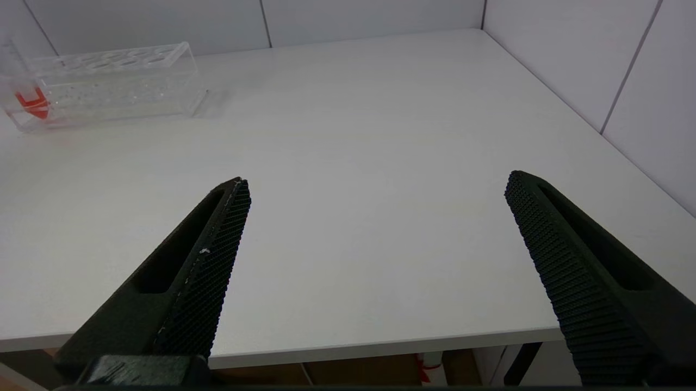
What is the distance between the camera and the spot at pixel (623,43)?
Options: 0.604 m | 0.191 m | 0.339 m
0.339 m
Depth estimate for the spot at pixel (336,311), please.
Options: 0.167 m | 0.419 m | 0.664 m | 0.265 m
0.265 m
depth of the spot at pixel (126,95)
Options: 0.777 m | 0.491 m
0.491 m
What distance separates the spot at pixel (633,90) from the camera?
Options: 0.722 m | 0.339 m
0.339 m
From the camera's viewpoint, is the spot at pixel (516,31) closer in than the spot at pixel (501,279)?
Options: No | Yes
No
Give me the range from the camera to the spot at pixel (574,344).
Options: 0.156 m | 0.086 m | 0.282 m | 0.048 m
0.086 m
